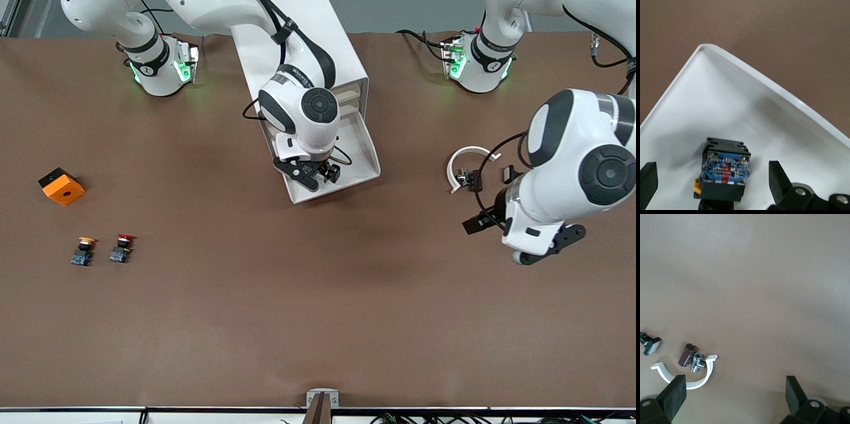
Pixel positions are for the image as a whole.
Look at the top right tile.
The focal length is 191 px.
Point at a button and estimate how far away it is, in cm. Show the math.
Pixel: (712, 175)
Edges: (718, 200), (727, 140)
Apparent size = √((727 - 718)² + (200 - 140)²) = 61 px
Real size ≈ 4.6 cm
Distance from the camera = focal length · real size / apparent size = 191 · 4.6 / 61 = 14.4 cm
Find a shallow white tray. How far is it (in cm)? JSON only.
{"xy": [715, 100], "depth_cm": 15.7}
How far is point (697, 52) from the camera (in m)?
0.146
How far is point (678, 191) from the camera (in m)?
0.167
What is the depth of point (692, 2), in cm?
22.0
